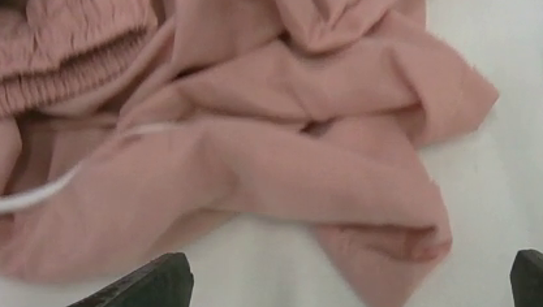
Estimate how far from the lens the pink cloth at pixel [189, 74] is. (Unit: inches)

10.1 in

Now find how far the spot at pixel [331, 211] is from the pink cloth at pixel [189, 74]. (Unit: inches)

3.5 in

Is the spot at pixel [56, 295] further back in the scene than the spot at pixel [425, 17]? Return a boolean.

false

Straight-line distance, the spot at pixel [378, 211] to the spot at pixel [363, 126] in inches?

1.7 in

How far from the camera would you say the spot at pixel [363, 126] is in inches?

9.4 in

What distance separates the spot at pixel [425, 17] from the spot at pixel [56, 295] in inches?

8.9 in

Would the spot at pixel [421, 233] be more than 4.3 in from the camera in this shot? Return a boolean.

true

